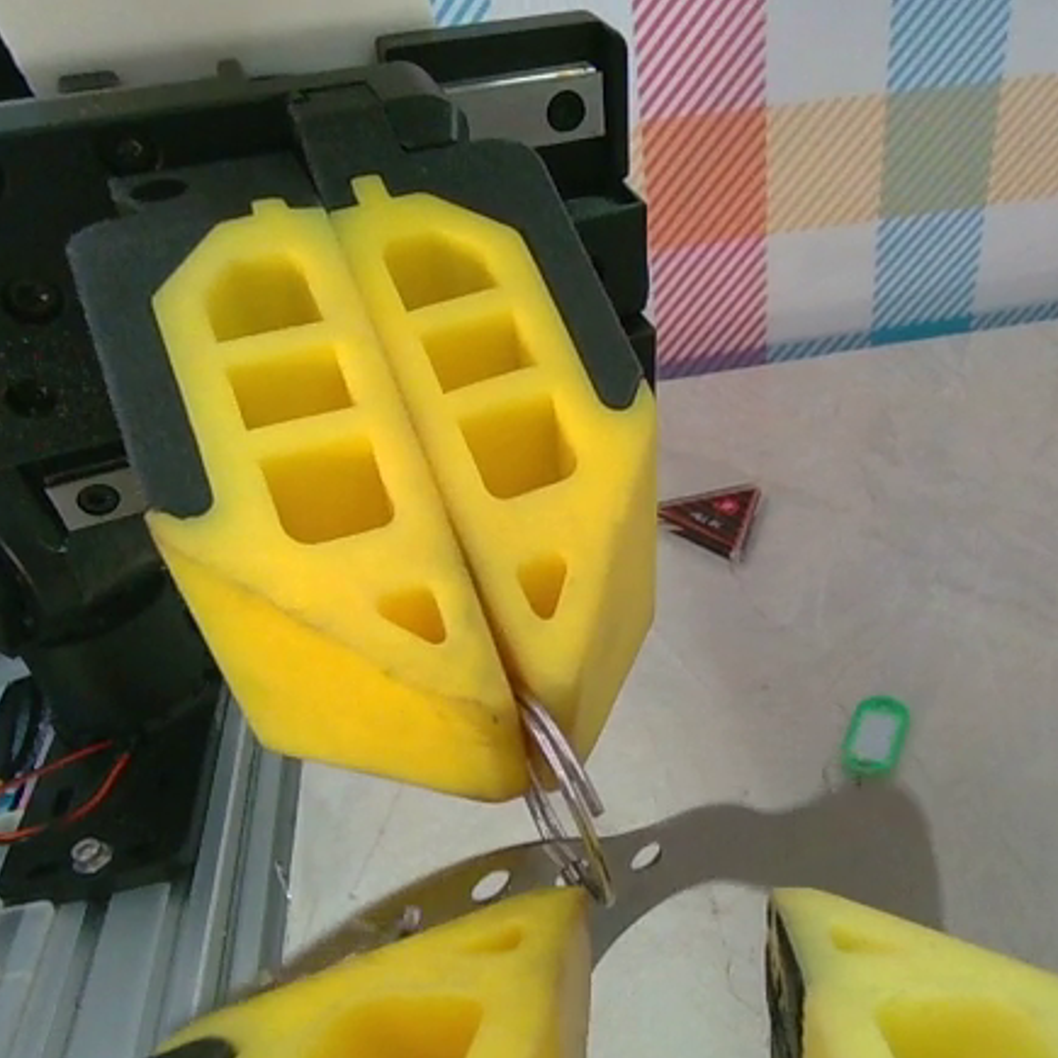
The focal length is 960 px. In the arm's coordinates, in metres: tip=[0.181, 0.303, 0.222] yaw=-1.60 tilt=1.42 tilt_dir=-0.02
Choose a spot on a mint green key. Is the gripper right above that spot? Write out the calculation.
Mint green key: pixel (871, 738)
Where the gripper would land: below the picture
Error right in the picture ≈ 0.073 m
Error up in the picture ≈ 0.226 m
Picture right, in the arm's axes = (cos(yaw), sin(yaw)) = (cos(-1.60), sin(-1.60)) = (-0.029, -1.000)
Picture up, in the arm's axes = (-sin(yaw), cos(yaw)) = (1.000, -0.029)
Move = error right × picture right + error up × picture up = 0.073 × (-0.029, -1.000) + 0.226 × (1.000, -0.029) = (0.224, -0.080) m
Target = tip + move = (0.181, 0.303) + (0.224, -0.080) = (0.405, 0.223) m
Length of the move = √(0.224² + (-0.080)²) = 0.238 m
Lined up (within 0.02 m)? 0.238 ≥ 0.02, so no
